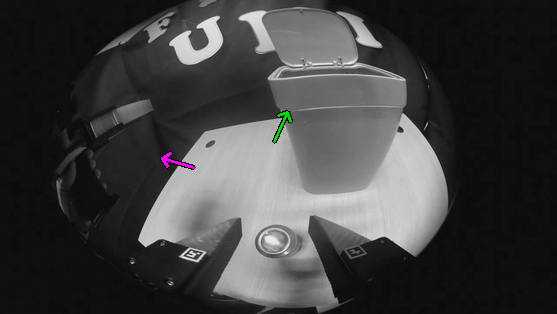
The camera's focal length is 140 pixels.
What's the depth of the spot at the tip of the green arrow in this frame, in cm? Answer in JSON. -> {"result_cm": 16.4}
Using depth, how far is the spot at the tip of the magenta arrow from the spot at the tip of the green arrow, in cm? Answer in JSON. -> {"result_cm": 104.0}
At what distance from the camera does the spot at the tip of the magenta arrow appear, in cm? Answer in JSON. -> {"result_cm": 76.4}
